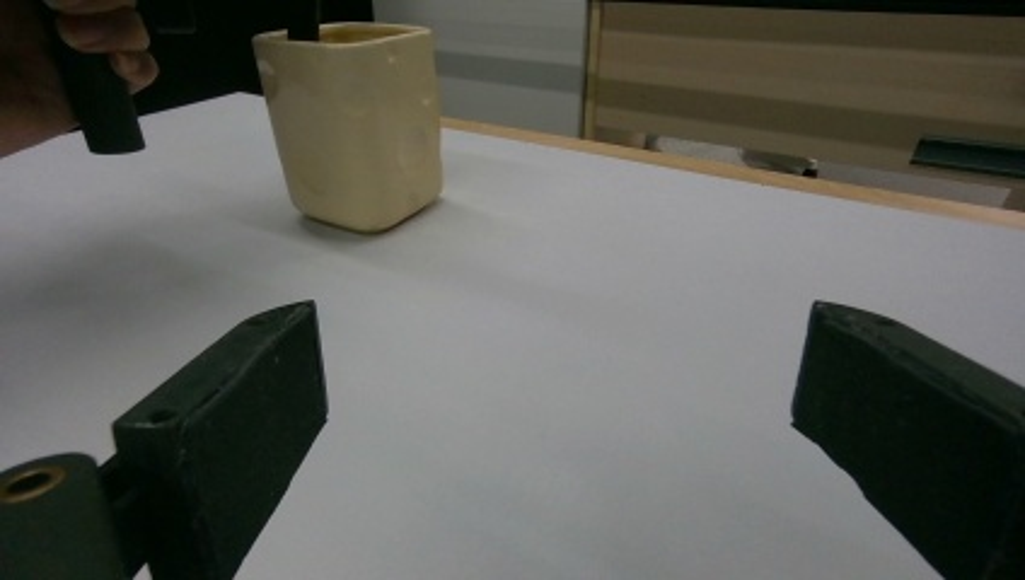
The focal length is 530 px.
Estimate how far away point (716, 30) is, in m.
1.258
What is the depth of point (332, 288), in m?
0.276
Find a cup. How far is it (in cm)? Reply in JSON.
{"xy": [351, 85], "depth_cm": 27.1}
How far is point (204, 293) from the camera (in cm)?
27.3
